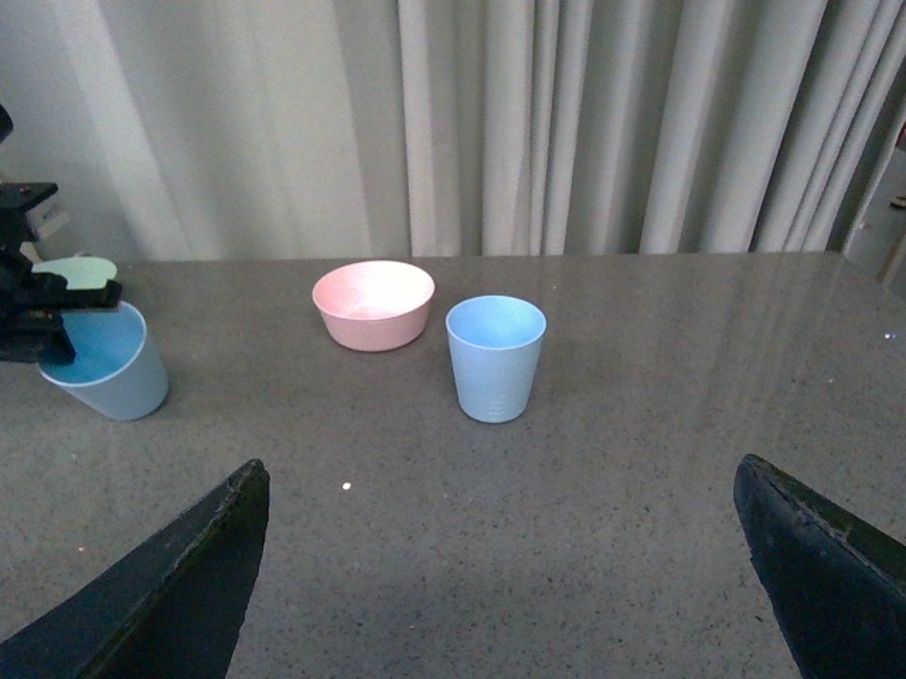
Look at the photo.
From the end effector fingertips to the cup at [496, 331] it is 0.375 meters.
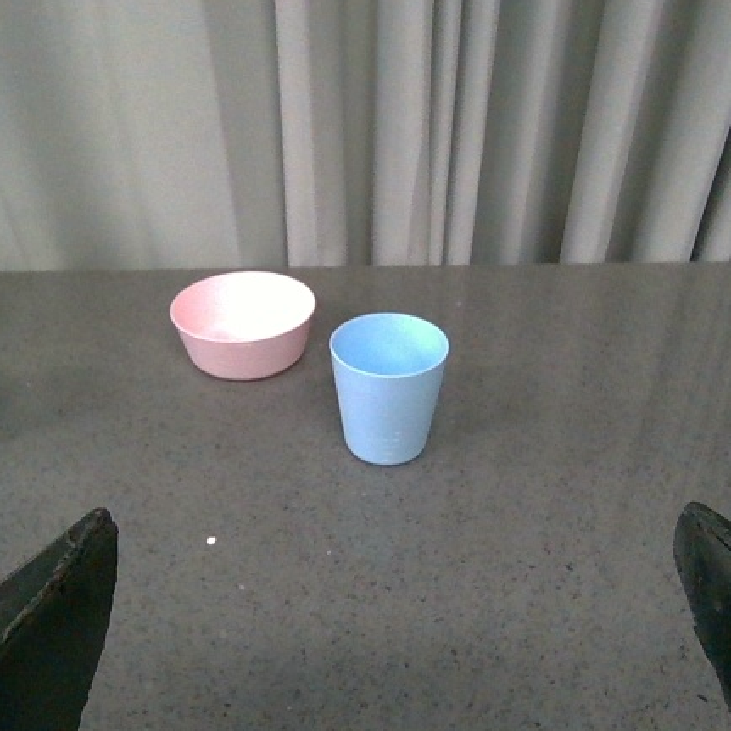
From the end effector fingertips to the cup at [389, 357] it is 0.376 meters.
